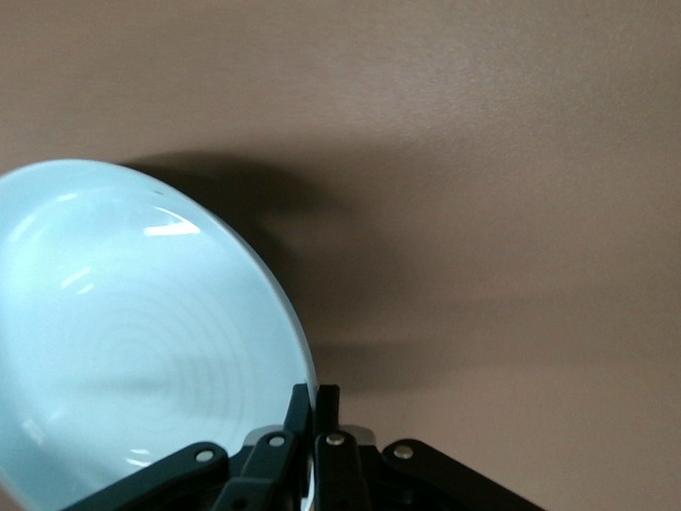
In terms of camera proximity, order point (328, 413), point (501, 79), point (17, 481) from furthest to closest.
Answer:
point (17, 481) → point (501, 79) → point (328, 413)

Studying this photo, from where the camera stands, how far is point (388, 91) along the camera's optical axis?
0.163 meters

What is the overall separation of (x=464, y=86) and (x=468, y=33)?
19 millimetres

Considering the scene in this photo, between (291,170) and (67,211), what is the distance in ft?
0.285

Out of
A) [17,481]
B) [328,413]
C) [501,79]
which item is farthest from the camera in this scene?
[17,481]

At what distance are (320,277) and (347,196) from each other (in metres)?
0.038

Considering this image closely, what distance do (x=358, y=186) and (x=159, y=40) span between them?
0.319ft

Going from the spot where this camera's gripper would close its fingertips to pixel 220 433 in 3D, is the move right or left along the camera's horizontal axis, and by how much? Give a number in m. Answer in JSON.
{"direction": "left", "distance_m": 0.041}

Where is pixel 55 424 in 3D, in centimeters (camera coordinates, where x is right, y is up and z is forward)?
(-12.9, -7.5, 18.3)

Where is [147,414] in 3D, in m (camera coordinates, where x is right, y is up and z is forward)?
(-0.085, -0.069, 0.178)

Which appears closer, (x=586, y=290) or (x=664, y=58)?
(x=664, y=58)

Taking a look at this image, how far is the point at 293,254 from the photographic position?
0.603 feet

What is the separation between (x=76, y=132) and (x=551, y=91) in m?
0.195

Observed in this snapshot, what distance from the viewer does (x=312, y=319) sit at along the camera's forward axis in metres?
0.192

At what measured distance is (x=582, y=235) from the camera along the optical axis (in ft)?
0.575

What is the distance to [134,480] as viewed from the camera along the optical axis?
100mm

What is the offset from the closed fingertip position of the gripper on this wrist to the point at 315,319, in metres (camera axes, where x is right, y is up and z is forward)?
(-0.002, 0.031, 0.028)

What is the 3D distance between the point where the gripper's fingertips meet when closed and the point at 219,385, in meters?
0.041

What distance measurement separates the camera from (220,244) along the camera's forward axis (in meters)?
0.150

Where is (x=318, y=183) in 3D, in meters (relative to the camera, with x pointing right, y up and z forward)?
(-0.010, 0.031, 0.174)

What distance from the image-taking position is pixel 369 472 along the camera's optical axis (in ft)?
0.357

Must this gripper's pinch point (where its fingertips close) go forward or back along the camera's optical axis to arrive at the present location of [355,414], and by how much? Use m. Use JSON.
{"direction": "forward", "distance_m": 0.042}

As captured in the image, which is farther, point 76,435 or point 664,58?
point 76,435

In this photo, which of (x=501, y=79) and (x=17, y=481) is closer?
(x=501, y=79)

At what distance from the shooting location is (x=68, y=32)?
0.528 feet

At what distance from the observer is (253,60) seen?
16.1 cm

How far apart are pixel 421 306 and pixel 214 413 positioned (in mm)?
101
